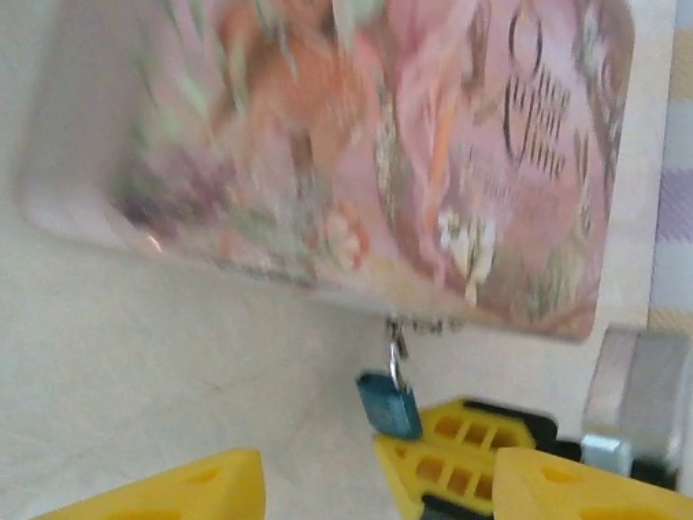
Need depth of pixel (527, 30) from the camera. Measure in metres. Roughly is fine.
0.20 m
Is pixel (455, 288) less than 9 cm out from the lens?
no
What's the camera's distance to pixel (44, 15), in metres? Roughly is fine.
0.17 m
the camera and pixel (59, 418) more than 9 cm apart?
yes
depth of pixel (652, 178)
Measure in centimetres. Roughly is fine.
59 cm
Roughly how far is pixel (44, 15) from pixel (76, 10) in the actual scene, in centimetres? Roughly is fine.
1 cm
